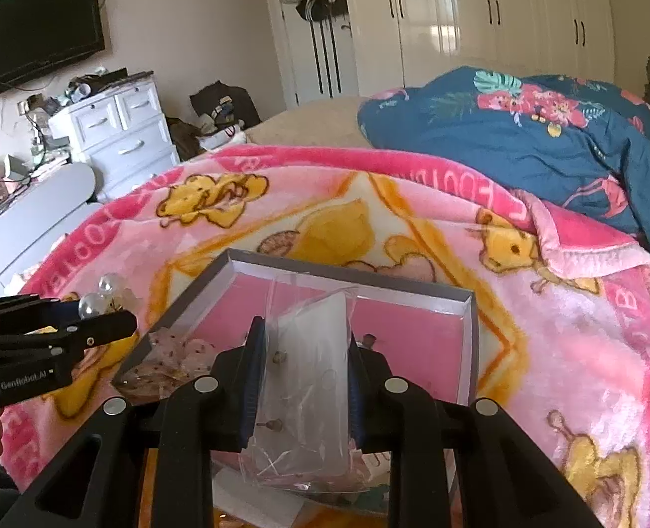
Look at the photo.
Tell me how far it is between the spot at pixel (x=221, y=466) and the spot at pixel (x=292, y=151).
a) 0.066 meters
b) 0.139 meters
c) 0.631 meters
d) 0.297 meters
c
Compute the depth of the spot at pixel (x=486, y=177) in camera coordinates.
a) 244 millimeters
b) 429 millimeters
b
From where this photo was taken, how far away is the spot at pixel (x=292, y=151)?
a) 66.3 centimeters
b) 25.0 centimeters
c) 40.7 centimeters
a
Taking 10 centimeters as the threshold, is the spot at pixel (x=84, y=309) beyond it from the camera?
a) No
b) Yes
b
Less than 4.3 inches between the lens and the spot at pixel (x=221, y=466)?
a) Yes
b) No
b
